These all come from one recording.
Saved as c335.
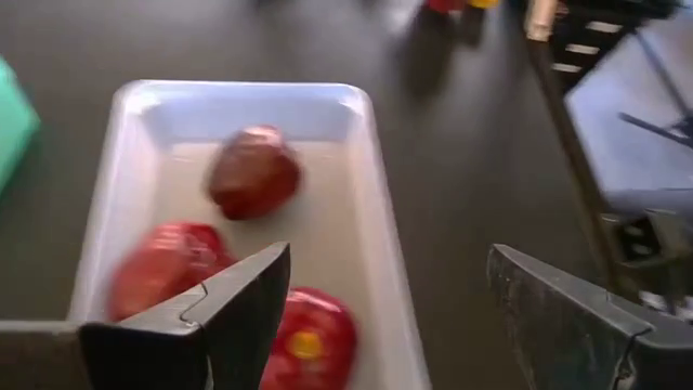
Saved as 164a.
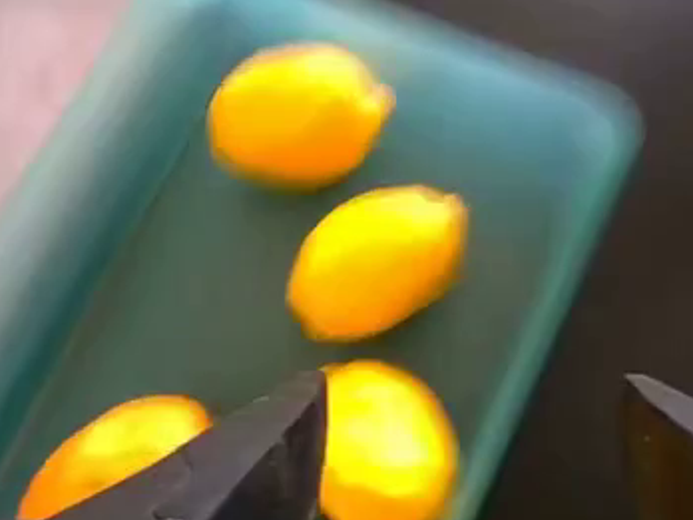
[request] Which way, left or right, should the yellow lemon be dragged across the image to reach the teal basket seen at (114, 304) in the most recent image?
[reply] Left
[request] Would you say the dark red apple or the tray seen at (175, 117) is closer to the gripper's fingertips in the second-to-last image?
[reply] The dark red apple
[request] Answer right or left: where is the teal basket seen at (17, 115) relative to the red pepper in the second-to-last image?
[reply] Left
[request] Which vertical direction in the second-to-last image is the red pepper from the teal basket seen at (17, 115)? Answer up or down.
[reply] Down
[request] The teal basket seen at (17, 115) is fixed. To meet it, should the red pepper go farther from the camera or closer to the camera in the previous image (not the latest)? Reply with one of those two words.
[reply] Farther
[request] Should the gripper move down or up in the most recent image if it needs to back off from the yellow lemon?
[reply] Down
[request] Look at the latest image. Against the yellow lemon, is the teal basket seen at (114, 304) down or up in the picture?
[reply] Down
